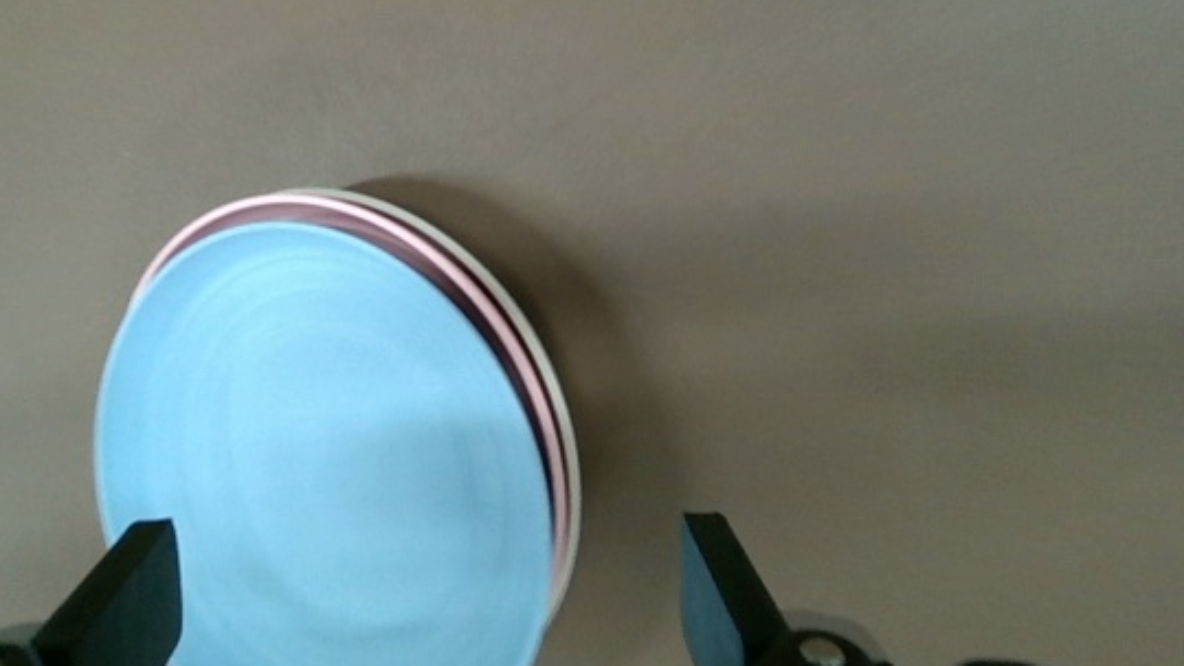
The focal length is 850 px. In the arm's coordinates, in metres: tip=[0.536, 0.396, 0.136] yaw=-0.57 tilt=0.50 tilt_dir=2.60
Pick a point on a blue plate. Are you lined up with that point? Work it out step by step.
Blue plate: pixel (328, 431)
Spot straight below the gripper: (642, 353)
Gap right in the picture ≈ -0.105 m
Gap up in the picture ≈ -0.034 m
Picture right, in the arm's axes = (cos(yaw), sin(yaw)) = (cos(-0.57), sin(-0.57)) = (0.842, -0.540)
Picture up, in the arm's axes = (-sin(yaw), cos(yaw)) = (0.540, 0.842)
Move = gap right · picture right + gap up · picture up = -0.105 · (0.842, -0.540) + (-0.034) · (0.540, 0.842) = (-0.107, 0.028) m
Target = tip + move = (0.536, 0.396) + (-0.107, 0.028) = (0.429, 0.424) m
Distance to move = √((-0.107)² + 0.028²) = 0.111 m
Lined up (within 0.02 m)? 0.111 ≥ 0.02, so no
